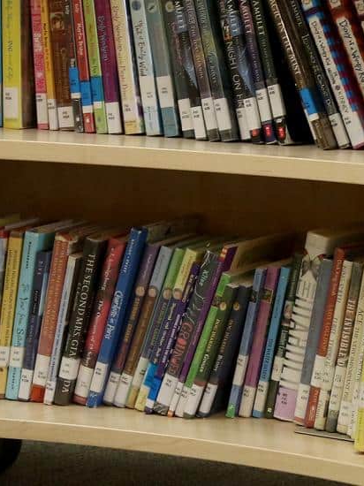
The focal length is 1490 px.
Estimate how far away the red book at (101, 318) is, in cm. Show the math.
Edges: (120, 232), (77, 403)
Actual span: about 17.9 cm
Span in pixels = sqrt((120 - 77)^2 + (403 - 232)^2) = 176 px
Distance = focal length * actual span / span in pixels = 1490 * 17.9 / 176 = 151.5 cm
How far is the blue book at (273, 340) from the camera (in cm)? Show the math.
Edges: (289, 263), (260, 416)
Actual span: about 15.2 cm
Span in pixels = sqrt((289 - 260)^2 + (416 - 263)^2) = 156 px
Distance = focal length * actual span / span in pixels = 1490 * 15.2 / 156 = 145.2 cm
